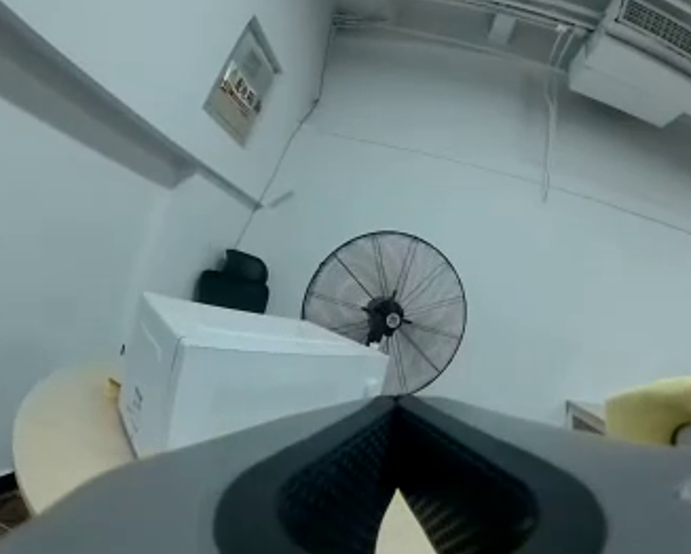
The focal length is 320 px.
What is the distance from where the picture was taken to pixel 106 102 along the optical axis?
2.947ft

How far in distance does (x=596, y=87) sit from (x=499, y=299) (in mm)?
1638

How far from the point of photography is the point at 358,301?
1438 mm

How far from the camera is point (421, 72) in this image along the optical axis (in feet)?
6.618

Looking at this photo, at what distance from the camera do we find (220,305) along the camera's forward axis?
173.6 cm

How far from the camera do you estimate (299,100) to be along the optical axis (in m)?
1.991

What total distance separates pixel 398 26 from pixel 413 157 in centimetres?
110.0

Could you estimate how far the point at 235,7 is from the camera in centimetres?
112.4

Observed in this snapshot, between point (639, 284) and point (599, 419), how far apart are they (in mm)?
1024

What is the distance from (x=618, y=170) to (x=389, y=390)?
7.238 feet

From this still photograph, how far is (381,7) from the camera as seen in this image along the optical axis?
71.45 inches

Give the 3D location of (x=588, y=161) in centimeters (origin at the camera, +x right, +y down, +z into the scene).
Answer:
(172.1, -80.2, 178.5)

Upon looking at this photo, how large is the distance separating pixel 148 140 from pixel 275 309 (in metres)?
1.220

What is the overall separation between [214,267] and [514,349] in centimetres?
188.4

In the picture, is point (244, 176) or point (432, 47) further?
point (432, 47)

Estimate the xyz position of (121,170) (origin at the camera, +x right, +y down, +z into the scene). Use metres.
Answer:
(-0.904, -0.400, 1.119)

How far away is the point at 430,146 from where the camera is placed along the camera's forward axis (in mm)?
1986

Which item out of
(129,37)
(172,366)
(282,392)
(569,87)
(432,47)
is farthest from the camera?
(432,47)

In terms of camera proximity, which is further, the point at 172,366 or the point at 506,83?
the point at 506,83

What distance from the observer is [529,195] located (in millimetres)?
1856

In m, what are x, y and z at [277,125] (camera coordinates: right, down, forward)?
(-0.446, -0.942, 1.877)

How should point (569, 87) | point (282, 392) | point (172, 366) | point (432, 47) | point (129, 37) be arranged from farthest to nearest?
point (432, 47) > point (569, 87) > point (129, 37) > point (282, 392) > point (172, 366)
